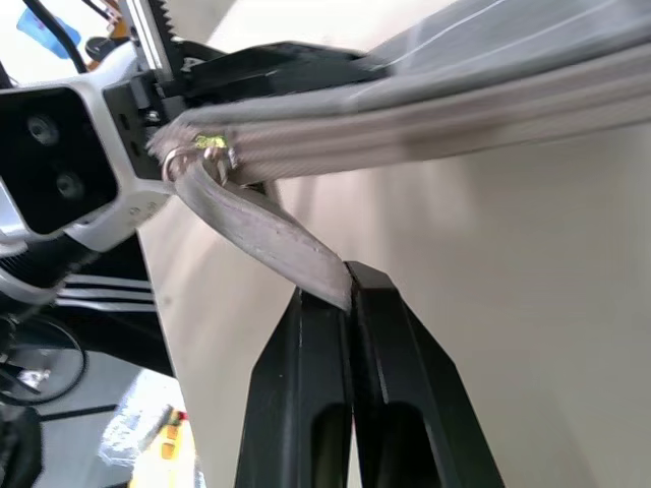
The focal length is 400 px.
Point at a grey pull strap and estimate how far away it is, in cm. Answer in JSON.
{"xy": [267, 231], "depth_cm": 7.4}
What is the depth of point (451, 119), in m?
0.068
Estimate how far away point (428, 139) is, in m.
0.072
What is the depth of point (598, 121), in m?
0.061
